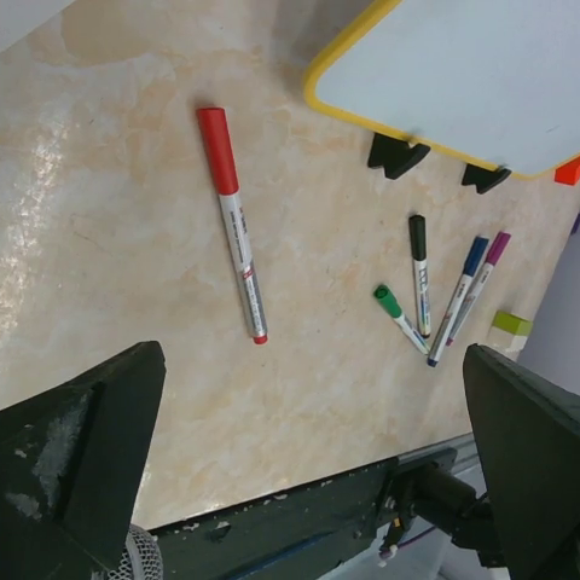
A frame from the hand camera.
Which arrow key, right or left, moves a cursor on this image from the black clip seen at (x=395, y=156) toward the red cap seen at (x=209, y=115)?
left
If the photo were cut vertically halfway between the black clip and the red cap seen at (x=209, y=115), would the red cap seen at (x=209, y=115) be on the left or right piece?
left
